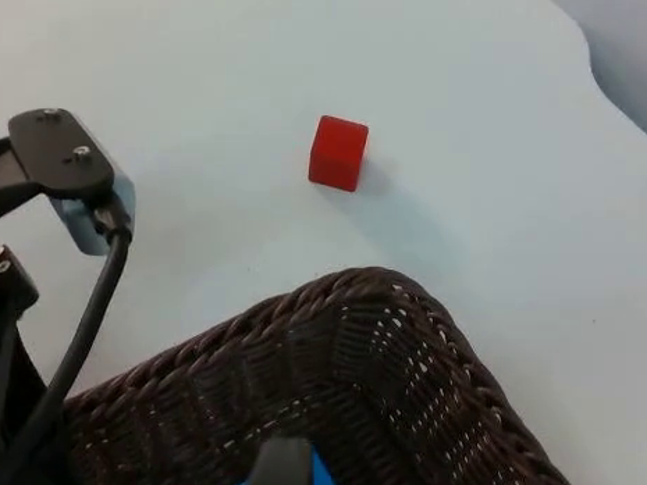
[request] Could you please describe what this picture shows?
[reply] A red block sits on a white surface beside a dark brown woven basket, with part of a black mechanical device and a cable visible at the left.
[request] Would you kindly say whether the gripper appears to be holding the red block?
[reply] No, it isn't.
[request] Can you tell how far the point at <146, 161> is from the camera? Use centimetres. Round it. Digits only.
[reply] 49
[request] Ranking the point at <327, 67> and the point at <221, 345> by distance from the camera, which comes out farther?
[reply] point at <327, 67>
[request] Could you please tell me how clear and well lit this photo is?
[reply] The photo is fairly bright and clear overall, though the area at the bottom is dark and a little blurry.
